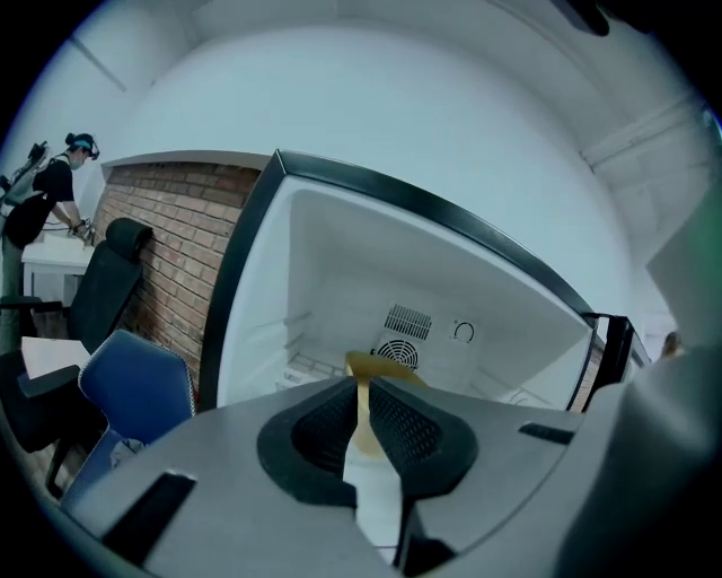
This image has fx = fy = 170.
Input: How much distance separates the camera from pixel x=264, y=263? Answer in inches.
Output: About 4.4 in
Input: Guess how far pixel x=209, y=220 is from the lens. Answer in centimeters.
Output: About 51.7 cm
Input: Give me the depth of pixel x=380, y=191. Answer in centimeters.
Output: About 10.3 cm
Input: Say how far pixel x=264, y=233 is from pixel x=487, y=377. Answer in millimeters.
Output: About 419 mm
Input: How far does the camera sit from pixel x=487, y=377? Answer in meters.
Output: About 0.272 m
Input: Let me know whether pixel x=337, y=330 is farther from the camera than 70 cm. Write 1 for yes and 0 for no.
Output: 0
